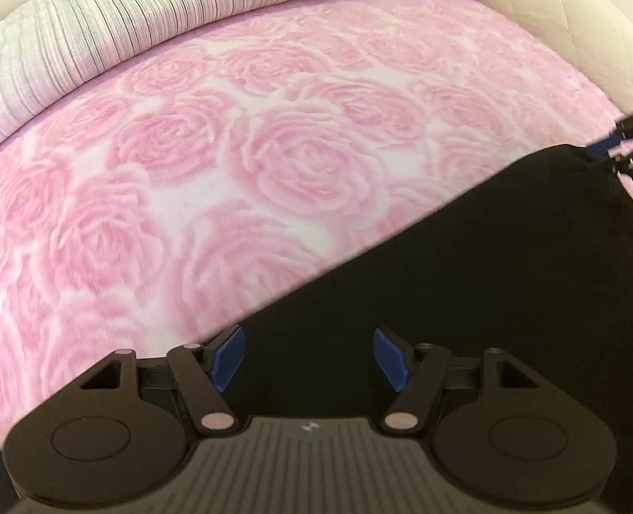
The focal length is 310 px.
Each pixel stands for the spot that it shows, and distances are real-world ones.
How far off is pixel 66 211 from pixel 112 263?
0.280 ft

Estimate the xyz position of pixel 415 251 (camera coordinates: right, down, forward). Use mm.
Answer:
(69, -4, 211)

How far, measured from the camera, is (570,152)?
0.27 meters

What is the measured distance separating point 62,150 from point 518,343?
456mm

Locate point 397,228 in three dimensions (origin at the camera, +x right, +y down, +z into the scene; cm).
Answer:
(6.1, -2.2, 23.1)

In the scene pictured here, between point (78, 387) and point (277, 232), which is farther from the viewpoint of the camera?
point (277, 232)

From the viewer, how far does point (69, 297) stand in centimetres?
18.3

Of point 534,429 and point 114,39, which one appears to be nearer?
point 534,429

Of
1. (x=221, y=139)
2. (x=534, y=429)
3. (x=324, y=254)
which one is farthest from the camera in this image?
(x=221, y=139)

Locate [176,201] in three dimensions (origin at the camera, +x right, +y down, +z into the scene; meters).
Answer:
(-0.109, -0.044, 0.226)

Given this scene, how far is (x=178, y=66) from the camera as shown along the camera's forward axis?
307 millimetres

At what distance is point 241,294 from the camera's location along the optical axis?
200mm

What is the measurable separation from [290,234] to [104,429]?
18.3 cm

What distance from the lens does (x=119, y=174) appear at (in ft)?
0.76

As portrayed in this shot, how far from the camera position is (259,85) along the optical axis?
0.960ft

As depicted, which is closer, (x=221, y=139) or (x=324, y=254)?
(x=324, y=254)

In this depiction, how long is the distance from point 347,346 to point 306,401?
0.135 ft

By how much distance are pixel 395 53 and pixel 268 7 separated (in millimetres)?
237

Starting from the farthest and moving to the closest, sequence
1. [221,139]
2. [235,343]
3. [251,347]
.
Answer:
[221,139] > [251,347] > [235,343]

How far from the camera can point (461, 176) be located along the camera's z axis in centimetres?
26.0

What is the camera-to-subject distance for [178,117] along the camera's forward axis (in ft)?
0.87

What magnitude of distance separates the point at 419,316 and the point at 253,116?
0.23m

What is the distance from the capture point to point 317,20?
378 millimetres
